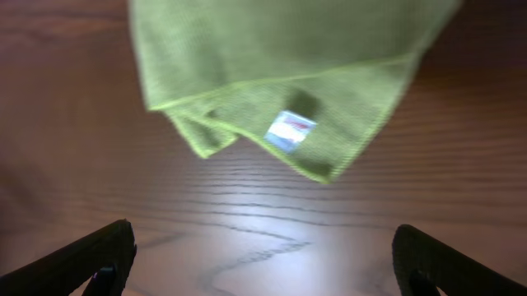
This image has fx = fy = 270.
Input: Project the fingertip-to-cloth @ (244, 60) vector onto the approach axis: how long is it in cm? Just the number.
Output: 7.7
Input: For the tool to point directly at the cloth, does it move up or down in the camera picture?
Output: up
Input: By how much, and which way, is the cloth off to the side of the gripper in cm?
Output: left 0.9
